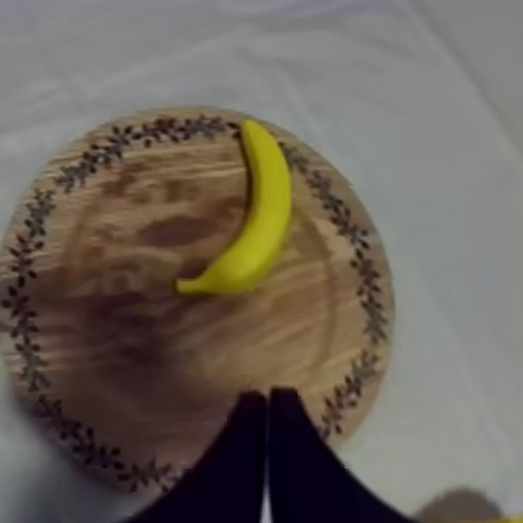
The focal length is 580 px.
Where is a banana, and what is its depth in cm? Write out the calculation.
Position in the image: (237, 268)
Endpoints: (217, 292), (278, 145)
Span in the image = √((278 - 217)² + (292 - 145)²) = 159 px
Physical span ≈ 12.3 cm
Depth = focal length · physical span / span in the image = 580 · 12.3 / 159 = 44.9 cm
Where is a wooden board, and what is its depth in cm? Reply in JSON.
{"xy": [131, 357], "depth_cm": 39.8}
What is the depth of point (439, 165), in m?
0.522
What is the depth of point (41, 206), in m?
0.397
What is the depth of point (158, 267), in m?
0.420
